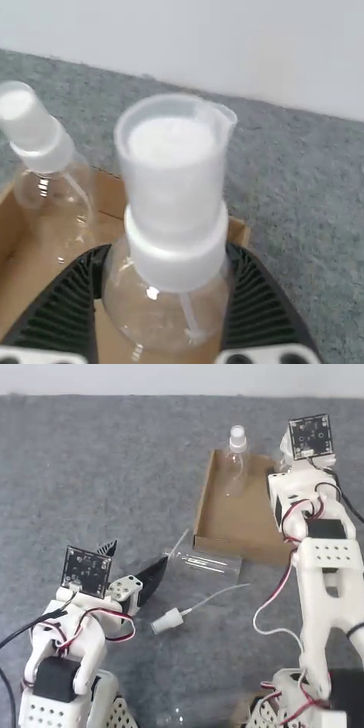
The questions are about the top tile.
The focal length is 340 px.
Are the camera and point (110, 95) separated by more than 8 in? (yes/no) Yes
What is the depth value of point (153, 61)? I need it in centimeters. ~43.1 cm
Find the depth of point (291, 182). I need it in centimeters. ~40.4 cm
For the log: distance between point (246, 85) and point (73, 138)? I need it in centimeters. ~23.4 cm
